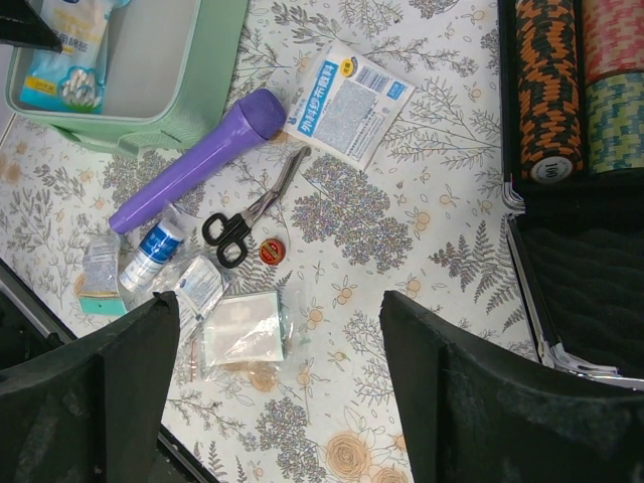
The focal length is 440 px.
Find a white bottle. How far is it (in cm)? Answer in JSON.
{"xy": [160, 242], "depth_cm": 45.9}
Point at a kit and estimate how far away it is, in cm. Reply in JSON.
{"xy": [602, 69], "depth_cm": 30.5}
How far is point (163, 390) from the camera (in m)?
0.129
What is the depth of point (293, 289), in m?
0.425
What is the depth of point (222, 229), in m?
0.460
